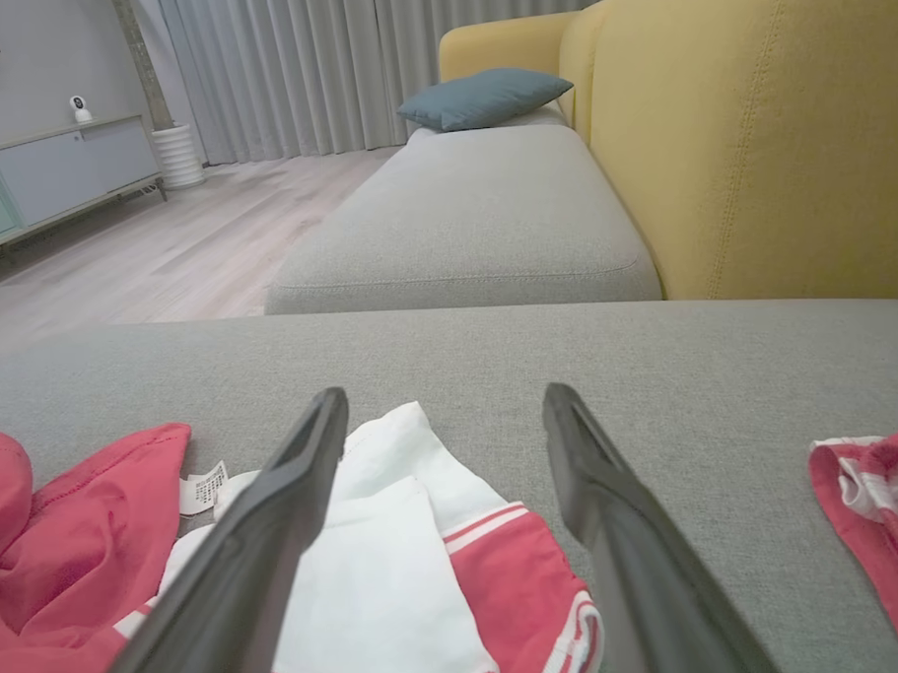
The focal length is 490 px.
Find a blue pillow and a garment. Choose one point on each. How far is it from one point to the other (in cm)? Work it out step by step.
Blue pillow: at (474, 102), depth ≈ 154.2 cm
Garment: at (15, 571), depth ≈ 22.2 cm
Gap across the image ≈ 98.2 cm
Depth gap = 154.2 - 22.2 = 132.0 cm
Total distance = √(gap across the image² + depth gap²) = √(98.2² + 132.0²) = 164.5 cm
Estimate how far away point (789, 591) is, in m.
0.201
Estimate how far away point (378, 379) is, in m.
0.364
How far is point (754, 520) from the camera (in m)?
0.230
